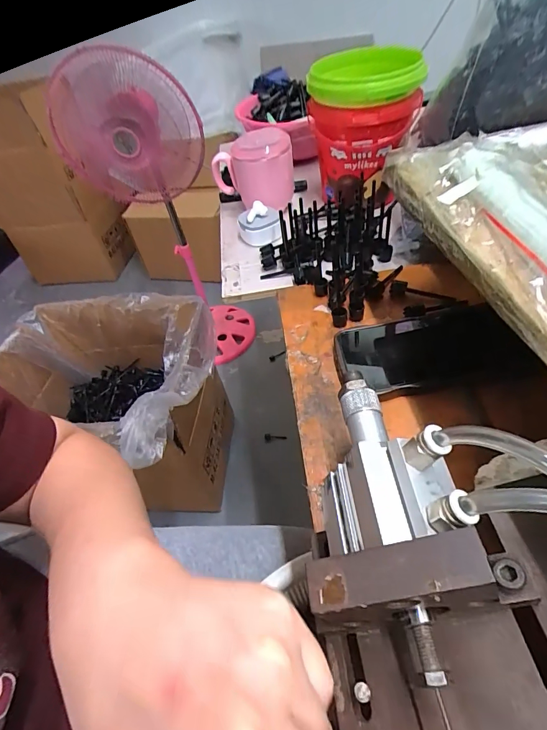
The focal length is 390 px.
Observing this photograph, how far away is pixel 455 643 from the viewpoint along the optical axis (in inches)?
7.24

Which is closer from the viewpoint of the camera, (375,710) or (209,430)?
(375,710)

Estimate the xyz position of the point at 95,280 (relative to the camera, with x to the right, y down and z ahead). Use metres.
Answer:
(-0.851, -0.402, 1.862)

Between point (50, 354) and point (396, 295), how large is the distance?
3.002 feet

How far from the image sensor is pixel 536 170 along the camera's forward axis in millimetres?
248

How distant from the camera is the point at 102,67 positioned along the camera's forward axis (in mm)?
859

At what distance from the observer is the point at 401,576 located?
0.150m

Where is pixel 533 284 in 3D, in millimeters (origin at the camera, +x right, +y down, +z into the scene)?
(126, -39, 189)

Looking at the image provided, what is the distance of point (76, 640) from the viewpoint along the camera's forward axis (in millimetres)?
142

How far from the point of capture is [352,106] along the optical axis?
41.7 cm

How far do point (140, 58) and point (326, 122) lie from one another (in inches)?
22.42

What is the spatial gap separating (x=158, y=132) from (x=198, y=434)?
75.5 centimetres

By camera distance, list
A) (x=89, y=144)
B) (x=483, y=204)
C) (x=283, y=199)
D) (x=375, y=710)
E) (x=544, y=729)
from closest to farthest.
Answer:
(x=544, y=729)
(x=375, y=710)
(x=483, y=204)
(x=283, y=199)
(x=89, y=144)

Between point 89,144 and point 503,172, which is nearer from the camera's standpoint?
point 503,172

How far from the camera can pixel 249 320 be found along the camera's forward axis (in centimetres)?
143.6

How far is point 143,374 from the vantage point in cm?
107.9

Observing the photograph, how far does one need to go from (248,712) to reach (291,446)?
40.35 inches

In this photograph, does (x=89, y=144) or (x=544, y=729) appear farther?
(x=89, y=144)

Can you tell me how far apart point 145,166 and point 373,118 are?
697 mm

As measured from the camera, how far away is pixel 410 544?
15.6cm

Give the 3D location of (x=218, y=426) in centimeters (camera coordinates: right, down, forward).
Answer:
(-14.2, 16.0, 100.7)

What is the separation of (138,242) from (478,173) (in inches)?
63.78

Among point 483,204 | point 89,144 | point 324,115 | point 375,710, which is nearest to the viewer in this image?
point 375,710
